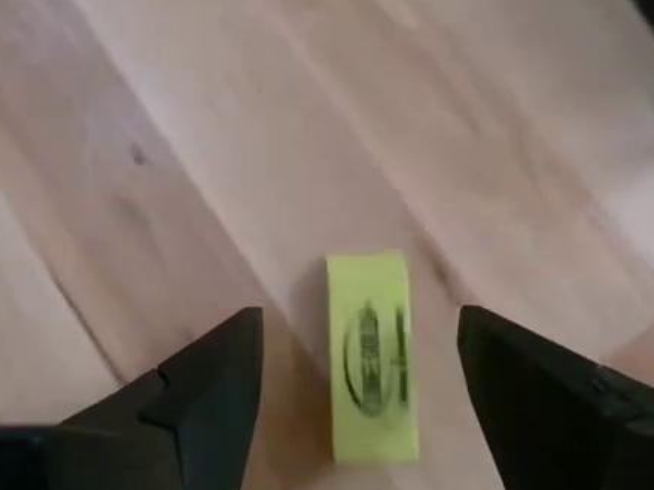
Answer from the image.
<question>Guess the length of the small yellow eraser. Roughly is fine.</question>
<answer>2 in</answer>
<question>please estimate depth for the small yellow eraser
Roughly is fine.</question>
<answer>5 in</answer>
